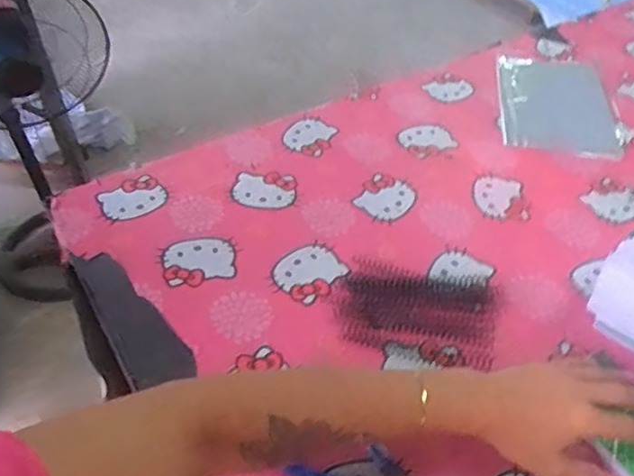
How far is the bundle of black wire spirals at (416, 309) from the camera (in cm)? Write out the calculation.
Endpoints: (335, 309), (498, 309)
Real size ≈ 16.8 cm
Size in the image = 498 − 335 = 163 px
Focal length ≈ 600 px
Depth = focal length × real size ÷ size in the image = 600 × 16.8 ÷ 163 = 61.8 cm
